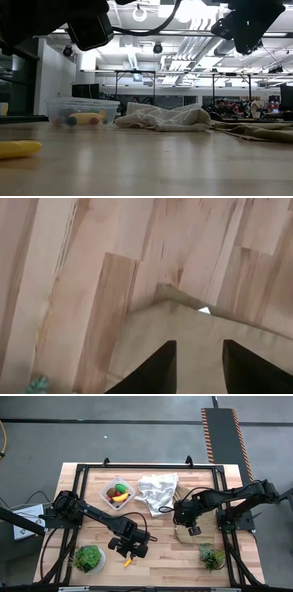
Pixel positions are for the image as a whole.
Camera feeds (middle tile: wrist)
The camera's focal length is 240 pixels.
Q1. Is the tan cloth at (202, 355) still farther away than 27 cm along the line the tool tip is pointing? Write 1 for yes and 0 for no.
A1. 0

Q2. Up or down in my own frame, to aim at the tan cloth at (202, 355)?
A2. Looks like down.

